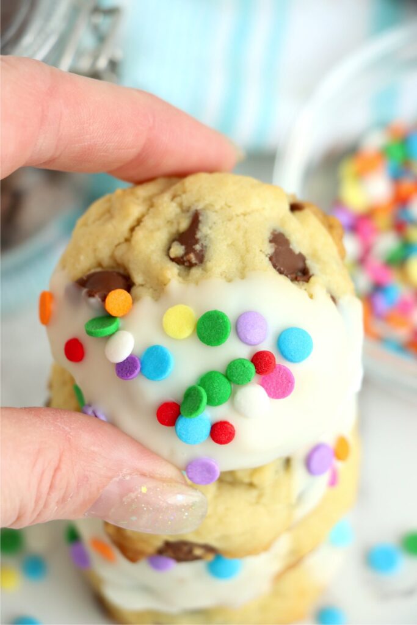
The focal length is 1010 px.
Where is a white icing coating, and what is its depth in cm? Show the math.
Location: (198, 359)
Endpoints: (52, 352), (360, 374)
Apparent span = √((360 - 52)² + (374 - 352)²) = 309 px
True span ≈ 4.4 cm
Distance = focal length · true span / apparent span = 1010 · 4.4 / 309 = 14.4 cm
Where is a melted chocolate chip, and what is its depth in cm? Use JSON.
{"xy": [186, 550], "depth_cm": 15.6}
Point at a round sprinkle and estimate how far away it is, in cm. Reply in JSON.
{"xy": [193, 428], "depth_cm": 14.1}
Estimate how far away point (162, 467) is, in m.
0.144
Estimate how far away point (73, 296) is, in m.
0.151
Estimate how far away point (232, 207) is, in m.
0.151
